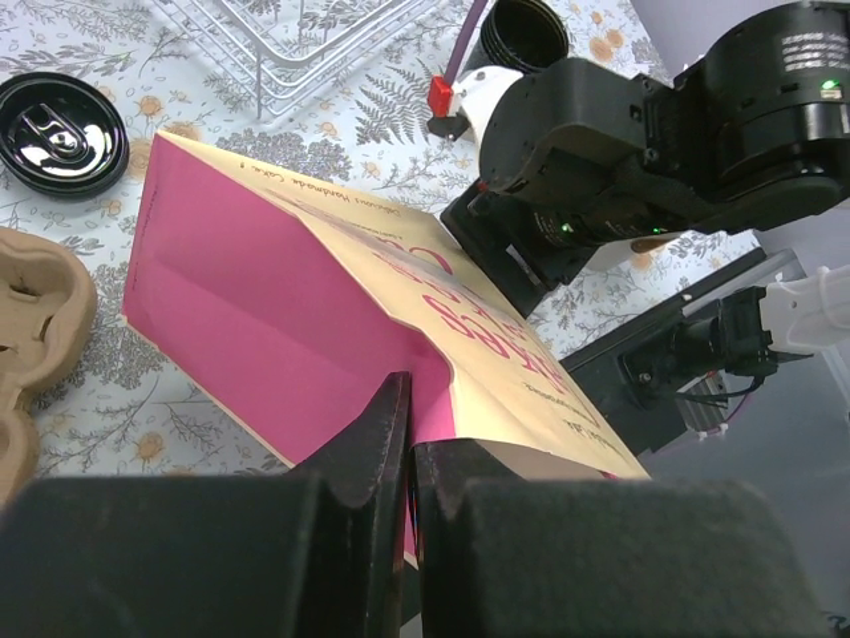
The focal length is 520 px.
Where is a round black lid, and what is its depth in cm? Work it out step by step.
Location: (63, 136)
Endpoints: (64, 76), (64, 197)
Span in the image = 197 - 76 = 121 px
Real span: about 9.2 cm
Depth = focal length * real span / span in the image = 520 * 9.2 / 121 = 39.5 cm
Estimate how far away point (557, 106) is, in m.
0.22
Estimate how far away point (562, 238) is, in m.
0.33
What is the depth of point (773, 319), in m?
0.49
